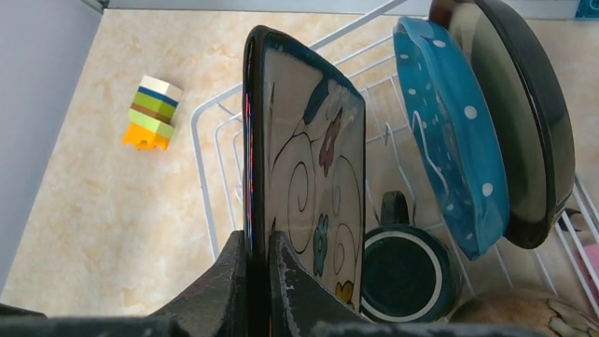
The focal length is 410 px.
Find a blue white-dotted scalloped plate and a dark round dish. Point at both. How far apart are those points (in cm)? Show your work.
Blue white-dotted scalloped plate: pixel (449, 118), depth ≈ 24.3 cm
Dark round dish: pixel (494, 35), depth ≈ 23.6 cm
Offset in the image plane ≈ 5.4 cm
Depth offset = 24.3 - 23.6 = 0.7 cm
Distance = √(offset in the image plane² + depth offset²) = √(5.4² + 0.7²) = 5.4 cm
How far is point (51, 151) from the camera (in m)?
0.813
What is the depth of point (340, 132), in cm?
20.7
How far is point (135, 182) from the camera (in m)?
0.640
